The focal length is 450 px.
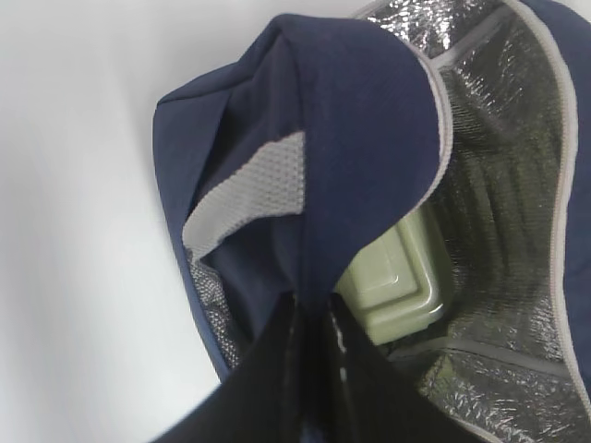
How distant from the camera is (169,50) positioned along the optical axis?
35.2cm

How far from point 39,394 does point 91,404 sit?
1.48 inches

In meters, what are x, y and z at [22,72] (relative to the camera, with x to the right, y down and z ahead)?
(-0.198, -0.097, 0.332)

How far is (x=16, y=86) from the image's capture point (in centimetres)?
33.1

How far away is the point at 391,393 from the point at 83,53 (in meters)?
0.35

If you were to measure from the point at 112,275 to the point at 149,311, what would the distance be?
39mm

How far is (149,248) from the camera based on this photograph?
1.147 ft

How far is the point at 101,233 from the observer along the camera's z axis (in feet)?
1.12

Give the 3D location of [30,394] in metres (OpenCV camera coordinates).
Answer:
(-0.192, 0.137, 0.333)

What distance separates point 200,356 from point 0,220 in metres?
0.18

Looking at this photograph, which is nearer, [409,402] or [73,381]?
[409,402]

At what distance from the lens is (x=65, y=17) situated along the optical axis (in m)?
0.34

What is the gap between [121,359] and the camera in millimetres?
346

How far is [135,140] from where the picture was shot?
0.35 metres

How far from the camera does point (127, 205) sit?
1.137ft

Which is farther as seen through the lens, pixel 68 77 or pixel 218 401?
pixel 68 77
